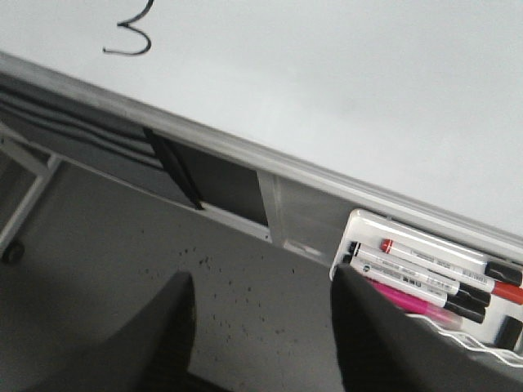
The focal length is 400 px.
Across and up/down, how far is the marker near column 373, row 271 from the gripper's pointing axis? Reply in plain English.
Move the gripper 11.6cm right and 15.8cm down.

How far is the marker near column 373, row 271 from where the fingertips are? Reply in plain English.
The gap is 32.6cm.

